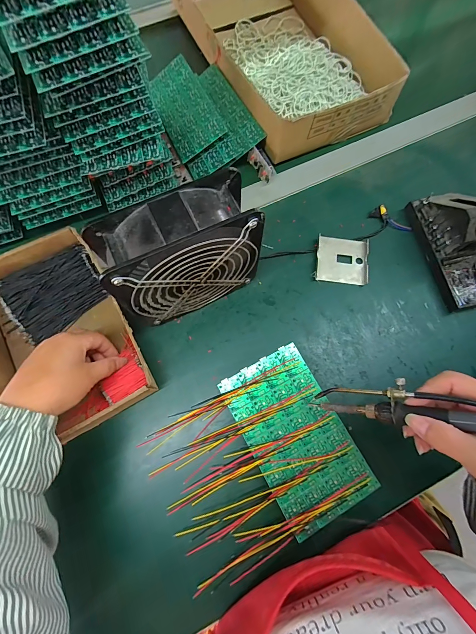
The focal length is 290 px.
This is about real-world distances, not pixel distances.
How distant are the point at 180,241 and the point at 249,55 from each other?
0.495 meters

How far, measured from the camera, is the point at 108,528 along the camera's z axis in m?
0.302

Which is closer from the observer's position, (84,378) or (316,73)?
(84,378)

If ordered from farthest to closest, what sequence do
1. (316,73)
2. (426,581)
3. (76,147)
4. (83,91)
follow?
1. (316,73)
2. (76,147)
3. (83,91)
4. (426,581)

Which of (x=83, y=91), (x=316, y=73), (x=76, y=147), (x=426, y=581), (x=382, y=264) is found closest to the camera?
(x=426, y=581)

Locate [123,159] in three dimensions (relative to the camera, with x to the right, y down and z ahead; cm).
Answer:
(-14.1, -19.5, 35.6)

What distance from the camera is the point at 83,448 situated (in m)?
0.311

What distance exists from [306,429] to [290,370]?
2.58 inches

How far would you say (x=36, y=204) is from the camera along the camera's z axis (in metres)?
0.376

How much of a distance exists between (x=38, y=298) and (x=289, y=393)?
12.83 inches

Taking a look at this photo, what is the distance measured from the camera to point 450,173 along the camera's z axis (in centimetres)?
48.0

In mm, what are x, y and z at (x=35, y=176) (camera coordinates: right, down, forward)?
(-250, -174, 355)

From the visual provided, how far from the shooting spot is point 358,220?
0.418m

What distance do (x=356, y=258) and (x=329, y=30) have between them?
46.7cm

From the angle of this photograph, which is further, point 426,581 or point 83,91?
point 83,91

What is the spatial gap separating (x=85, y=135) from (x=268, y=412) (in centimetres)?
37.1

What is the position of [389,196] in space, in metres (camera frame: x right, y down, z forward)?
(0.232, -0.185, 0.440)

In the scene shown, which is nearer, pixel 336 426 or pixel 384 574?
pixel 384 574

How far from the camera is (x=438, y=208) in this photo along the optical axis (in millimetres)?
383

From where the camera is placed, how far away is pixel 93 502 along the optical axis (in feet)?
0.997

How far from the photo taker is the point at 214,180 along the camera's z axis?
25.6cm

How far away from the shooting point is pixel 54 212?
0.397 metres

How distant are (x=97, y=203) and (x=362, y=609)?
1.693 ft
